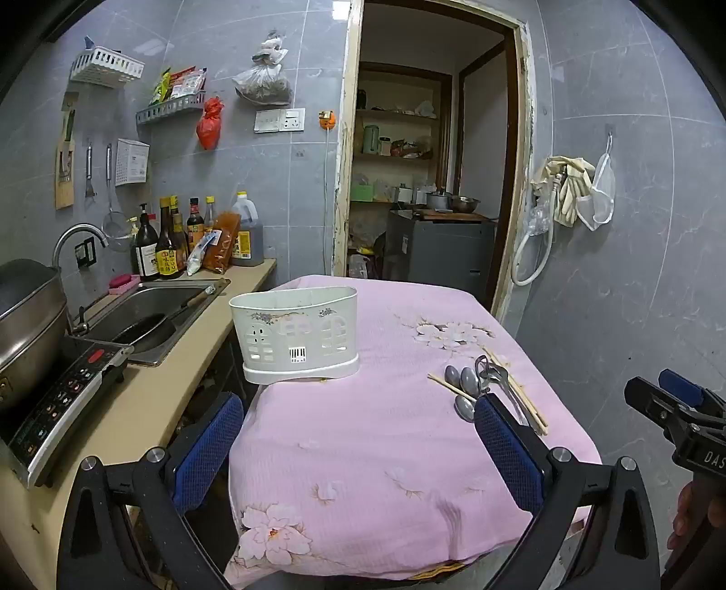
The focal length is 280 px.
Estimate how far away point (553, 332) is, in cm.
90.3
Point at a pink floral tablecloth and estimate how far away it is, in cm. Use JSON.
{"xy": [363, 431], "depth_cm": 32.7}
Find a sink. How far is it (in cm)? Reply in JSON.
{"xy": [130, 308], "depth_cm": 63.1}
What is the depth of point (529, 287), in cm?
105.6
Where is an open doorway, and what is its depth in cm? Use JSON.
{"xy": [431, 181], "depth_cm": 206.5}
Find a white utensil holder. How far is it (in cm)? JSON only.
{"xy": [295, 333], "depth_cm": 37.7}
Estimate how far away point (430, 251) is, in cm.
136.1
